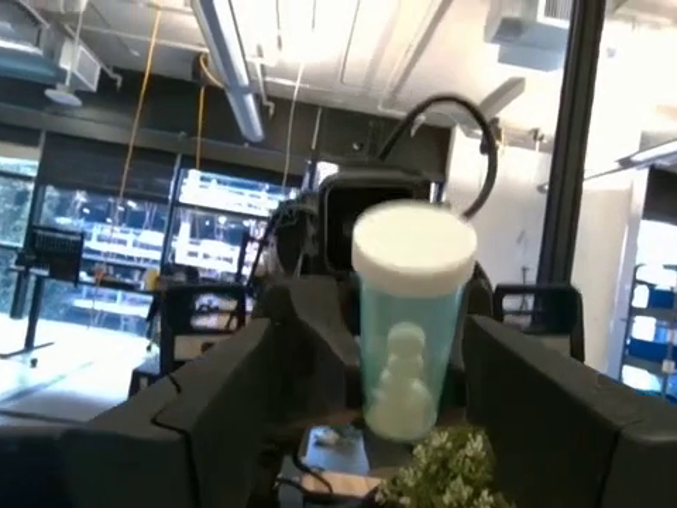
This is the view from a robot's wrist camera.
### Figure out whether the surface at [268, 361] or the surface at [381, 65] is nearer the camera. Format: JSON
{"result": "surface at [268, 361]"}

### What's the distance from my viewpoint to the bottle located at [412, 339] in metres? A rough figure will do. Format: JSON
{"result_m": 0.1}

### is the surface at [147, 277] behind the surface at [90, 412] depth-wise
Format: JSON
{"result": true}

